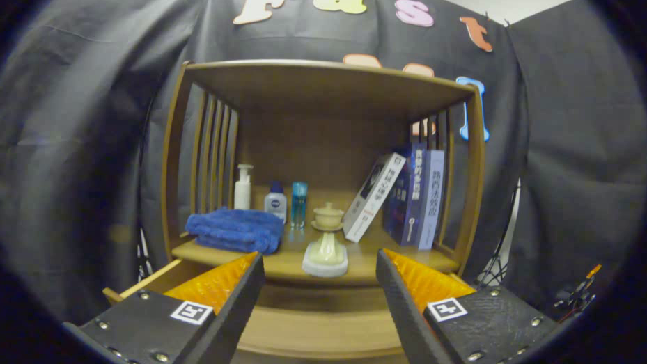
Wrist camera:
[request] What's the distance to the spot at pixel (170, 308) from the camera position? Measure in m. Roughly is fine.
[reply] Estimated at 0.06 meters.
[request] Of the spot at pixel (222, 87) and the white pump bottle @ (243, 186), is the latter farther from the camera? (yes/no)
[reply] yes
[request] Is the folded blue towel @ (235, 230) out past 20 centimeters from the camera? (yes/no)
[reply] yes
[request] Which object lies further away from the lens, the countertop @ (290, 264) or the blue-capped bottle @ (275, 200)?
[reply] The blue-capped bottle.
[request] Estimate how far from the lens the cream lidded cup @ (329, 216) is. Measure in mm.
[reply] I'd say 584 millimeters.
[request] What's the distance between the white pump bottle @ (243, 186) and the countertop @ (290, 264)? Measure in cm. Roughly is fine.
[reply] They're about 31 centimeters apart.
